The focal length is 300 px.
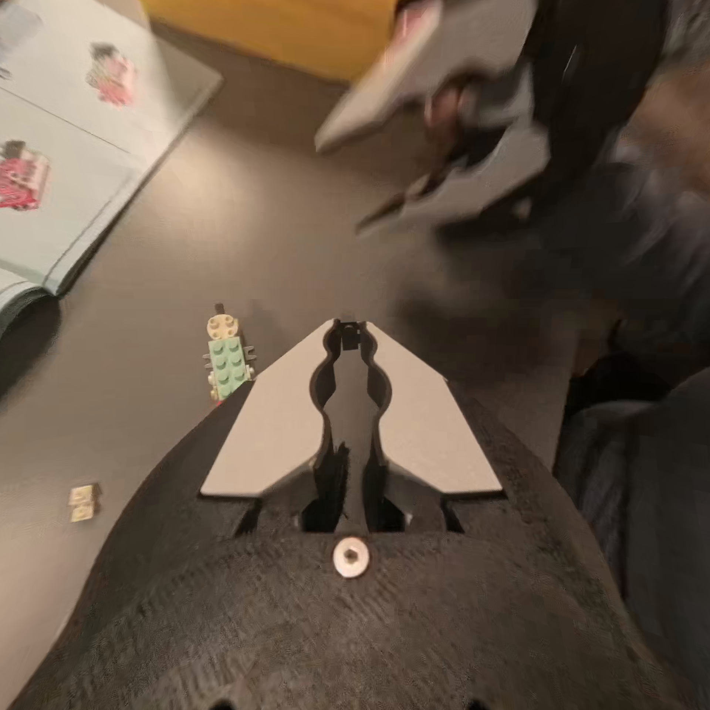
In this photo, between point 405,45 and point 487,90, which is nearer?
point 405,45

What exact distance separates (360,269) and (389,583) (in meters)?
0.205

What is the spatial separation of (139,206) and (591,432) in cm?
43.2

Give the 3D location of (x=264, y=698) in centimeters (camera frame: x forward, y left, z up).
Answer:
(3.7, 1.1, -4.3)

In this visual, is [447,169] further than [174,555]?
Yes

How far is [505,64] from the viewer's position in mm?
125

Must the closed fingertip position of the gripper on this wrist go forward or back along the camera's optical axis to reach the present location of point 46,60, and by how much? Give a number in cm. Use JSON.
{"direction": "forward", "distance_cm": 4.1}

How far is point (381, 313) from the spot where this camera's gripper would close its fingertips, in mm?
75

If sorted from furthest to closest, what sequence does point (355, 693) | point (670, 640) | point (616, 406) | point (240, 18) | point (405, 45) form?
1. point (616, 406)
2. point (240, 18)
3. point (670, 640)
4. point (405, 45)
5. point (355, 693)

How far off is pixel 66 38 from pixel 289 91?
0.478 feet

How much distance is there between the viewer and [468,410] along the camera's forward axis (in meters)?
0.085

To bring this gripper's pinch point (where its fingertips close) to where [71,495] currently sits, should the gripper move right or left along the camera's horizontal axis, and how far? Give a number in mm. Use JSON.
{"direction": "left", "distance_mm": 150}

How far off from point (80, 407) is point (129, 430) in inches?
1.10

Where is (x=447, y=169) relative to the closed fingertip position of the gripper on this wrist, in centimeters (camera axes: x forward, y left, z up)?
(-1.1, -4.3, 7.3)

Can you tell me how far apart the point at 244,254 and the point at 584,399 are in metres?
0.402

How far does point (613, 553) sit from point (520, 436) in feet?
0.335

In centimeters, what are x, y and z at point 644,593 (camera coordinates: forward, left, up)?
(18.9, -18.3, -15.1)

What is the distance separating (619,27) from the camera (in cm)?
12.8

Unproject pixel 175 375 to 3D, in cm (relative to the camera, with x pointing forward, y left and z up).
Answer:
(18.0, 10.9, -1.3)

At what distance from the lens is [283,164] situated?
0.225 meters

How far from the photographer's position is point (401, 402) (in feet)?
0.287

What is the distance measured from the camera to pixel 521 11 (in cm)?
11.8

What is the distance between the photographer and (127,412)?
6.72 inches

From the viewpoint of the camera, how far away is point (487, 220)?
26.7 centimetres

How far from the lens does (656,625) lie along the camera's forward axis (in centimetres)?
17.6

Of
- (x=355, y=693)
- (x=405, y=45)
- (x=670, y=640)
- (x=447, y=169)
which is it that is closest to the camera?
(x=355, y=693)

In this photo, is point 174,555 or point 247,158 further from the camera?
point 247,158
